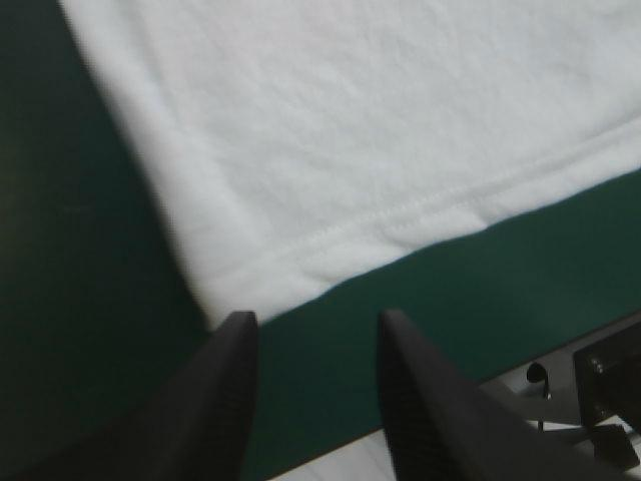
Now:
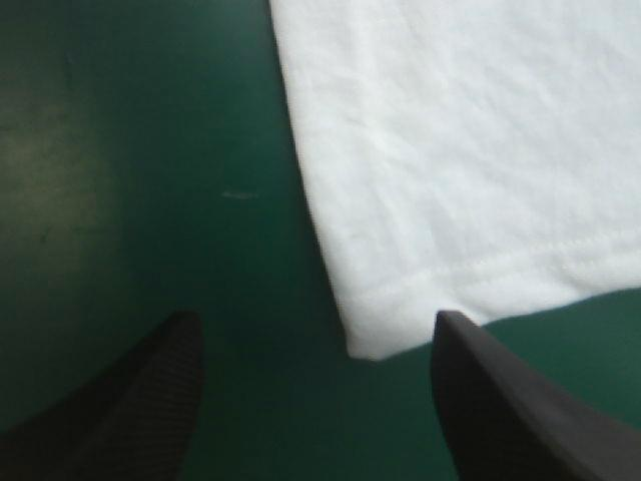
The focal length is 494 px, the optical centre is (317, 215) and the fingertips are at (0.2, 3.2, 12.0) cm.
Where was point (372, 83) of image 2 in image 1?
[184, 94]
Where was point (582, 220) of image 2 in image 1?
[397, 191]
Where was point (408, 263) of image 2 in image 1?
[251, 248]
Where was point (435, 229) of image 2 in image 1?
[270, 215]
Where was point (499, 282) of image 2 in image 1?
[333, 251]
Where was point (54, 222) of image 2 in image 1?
out of view
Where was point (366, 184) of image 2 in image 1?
[198, 183]
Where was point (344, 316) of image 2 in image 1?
[199, 301]
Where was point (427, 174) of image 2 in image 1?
[254, 168]
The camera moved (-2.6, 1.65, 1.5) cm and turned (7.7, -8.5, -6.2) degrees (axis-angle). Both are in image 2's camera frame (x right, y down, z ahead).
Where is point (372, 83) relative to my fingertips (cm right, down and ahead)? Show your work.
In image 1: (184, 94)
Lens distortion: small
Corrected for the turn = (184, 94) rotated by (-7.7, 8.5, 6.2) degrees = (272, 156)
Disparity in x = 272 - 372 = -100 px
Pixels from centre = 272 - 317 = -45 px
Depth = (focal length × move right - pixels from centre × move ahead) / disparity = (494 × (-2.6) - (-45) × 1.5) / (-100) = (-1284.4 - (-67.5)) / (-100) = -1216.9 / (-100) = 12.2 cm
Right of the camera = (x - centre x) × depth / focal length = (372 - 317) × 12.2 / 494 = 1.4 cm
Down from the camera = (y - centre y) × depth / focal length = (83 - 215) × 12.2 / 494 = -3.3 cm
Offset = (right, down, depth) - fingertips = (1.4, -3.3, 12.2) - (0.2, 3.2, 12.0) = (1.2, -6.5, 0.2) cm
If I closed now, would that point be between the fingertips? no
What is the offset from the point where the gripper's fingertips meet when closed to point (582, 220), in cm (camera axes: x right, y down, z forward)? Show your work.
In image 1: (397, 191)
Lens distortion: small
Corrected for the turn = (397, 191) rotated by (-7.7, 8.5, 6.2) degrees = (474, 271)
Disparity in x = 474 - 582 = -108 px
Pixels from centre = 474 - 317 = 157 px
Depth = (focal length × move right - pixels from centre × move ahead) / disparity = (494 × (-2.6) - 157 × 1.5) / (-108) = (-1284.4 - 235.5) / (-108) = -1519.9 / (-108) = 14.1 cm
Right of the camera = (x - centre x) × depth / focal length = (582 - 317) × 14.1 / 494 = 7.6 cm
Down from the camera = (y - centre y) × depth / focal length = (220 - 215) × 14.1 / 494 = 0.1 cm
Offset = (right, down, depth) - fingertips = (7.6, 0.1, 14.1) - (0.2, 3.2, 12.0) = (7.4, -3.1, 2.1) cm
If I closed now, would that point be between the fingertips? no
